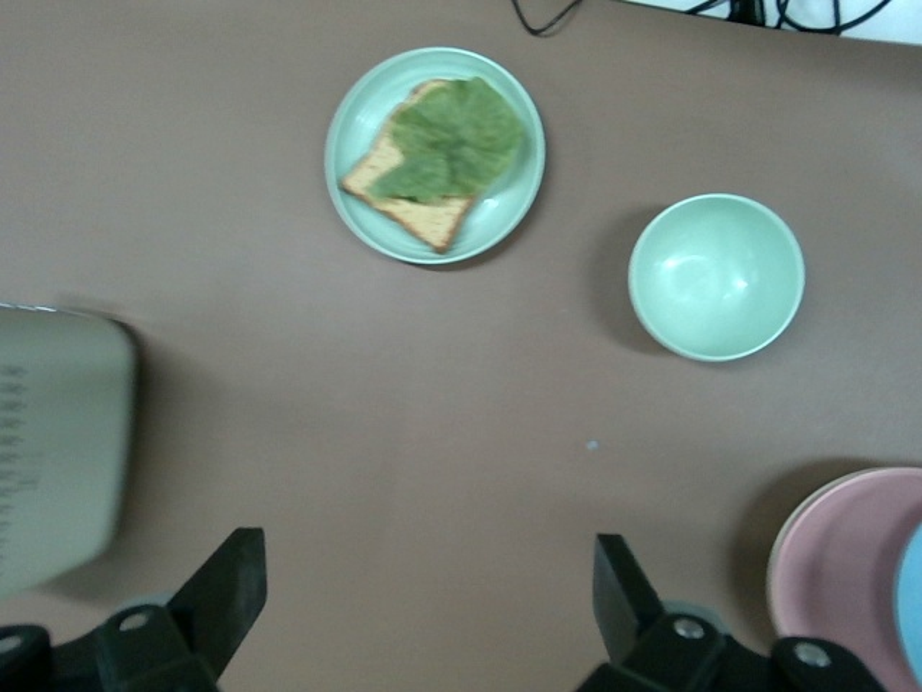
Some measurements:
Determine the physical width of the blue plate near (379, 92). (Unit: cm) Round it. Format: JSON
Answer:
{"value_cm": 20}
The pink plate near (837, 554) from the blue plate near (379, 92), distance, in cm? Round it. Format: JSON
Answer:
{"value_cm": 57}
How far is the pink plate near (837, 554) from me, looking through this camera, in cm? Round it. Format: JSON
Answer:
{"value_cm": 45}
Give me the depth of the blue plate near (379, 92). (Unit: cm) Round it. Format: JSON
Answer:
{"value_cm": 52}
